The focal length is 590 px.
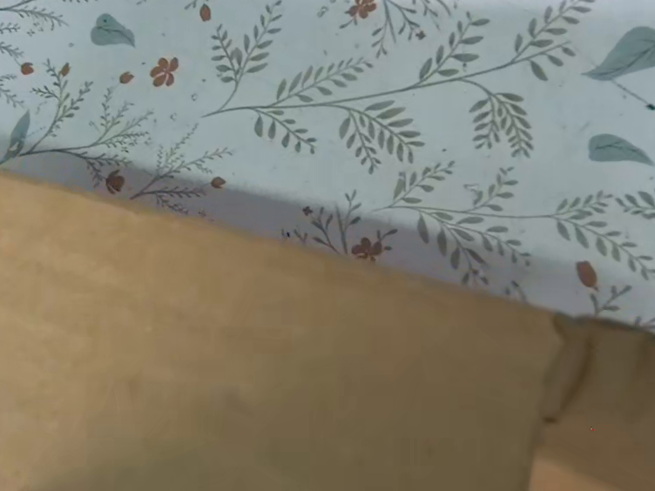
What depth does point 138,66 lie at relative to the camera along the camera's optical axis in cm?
30.3

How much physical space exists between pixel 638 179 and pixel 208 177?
0.184 meters

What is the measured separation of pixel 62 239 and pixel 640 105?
0.747 ft

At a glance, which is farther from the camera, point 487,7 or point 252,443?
point 487,7

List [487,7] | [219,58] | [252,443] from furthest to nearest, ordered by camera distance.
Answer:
[219,58]
[487,7]
[252,443]

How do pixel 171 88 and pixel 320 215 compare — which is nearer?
pixel 320 215

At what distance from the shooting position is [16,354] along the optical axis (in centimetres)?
9.2

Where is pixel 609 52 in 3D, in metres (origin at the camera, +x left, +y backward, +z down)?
(-0.115, -0.248, -0.076)

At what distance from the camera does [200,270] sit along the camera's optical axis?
0.091 metres

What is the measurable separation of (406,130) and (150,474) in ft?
0.675

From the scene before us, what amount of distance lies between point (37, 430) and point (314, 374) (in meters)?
0.043

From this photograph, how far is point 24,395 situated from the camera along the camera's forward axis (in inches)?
3.50

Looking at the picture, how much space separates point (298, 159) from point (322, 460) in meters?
0.205

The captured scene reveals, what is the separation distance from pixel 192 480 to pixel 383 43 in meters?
0.230

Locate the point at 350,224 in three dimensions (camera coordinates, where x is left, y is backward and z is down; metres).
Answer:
(-0.008, -0.260, -0.010)

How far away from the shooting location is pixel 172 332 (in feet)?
0.288

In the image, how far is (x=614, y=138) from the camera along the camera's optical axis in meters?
0.241

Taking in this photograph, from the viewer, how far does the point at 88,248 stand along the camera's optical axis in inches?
3.81

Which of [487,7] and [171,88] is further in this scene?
[171,88]

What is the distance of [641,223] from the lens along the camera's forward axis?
0.768ft

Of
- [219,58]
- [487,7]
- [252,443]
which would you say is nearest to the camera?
[252,443]

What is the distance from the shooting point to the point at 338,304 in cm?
8.5

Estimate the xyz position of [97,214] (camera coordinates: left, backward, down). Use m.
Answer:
(0.041, -0.099, -0.005)
